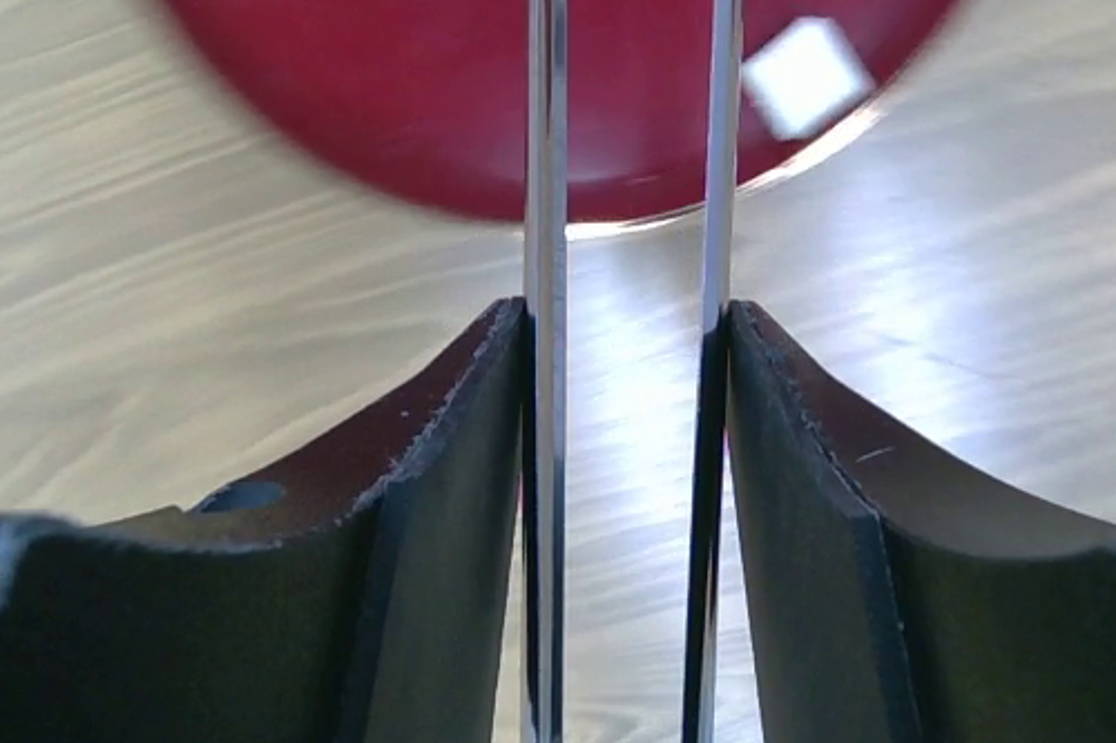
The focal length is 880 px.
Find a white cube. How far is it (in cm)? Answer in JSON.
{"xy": [804, 76], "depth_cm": 28.0}
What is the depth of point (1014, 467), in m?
0.303
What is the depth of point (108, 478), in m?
0.328
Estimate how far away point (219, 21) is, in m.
0.294
